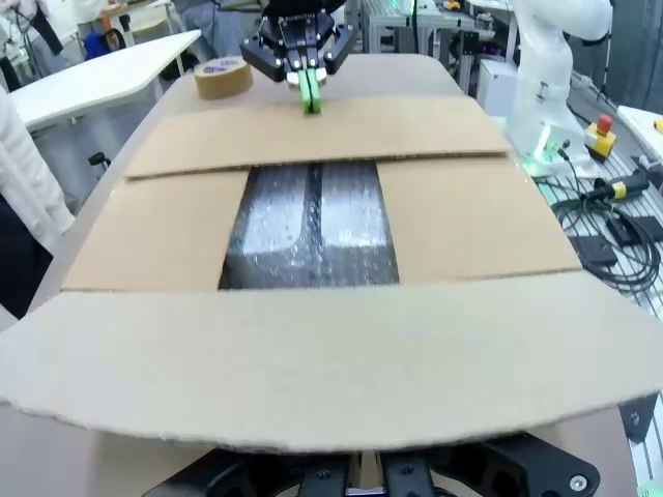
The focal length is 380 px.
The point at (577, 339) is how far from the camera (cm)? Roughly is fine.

Around 14cm.

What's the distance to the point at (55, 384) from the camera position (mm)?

Around 124mm.

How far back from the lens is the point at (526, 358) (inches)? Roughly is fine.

Around 5in.

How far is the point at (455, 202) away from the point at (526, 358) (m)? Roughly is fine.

Around 0.15m.

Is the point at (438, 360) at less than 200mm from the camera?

Yes.

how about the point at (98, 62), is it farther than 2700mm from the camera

No.

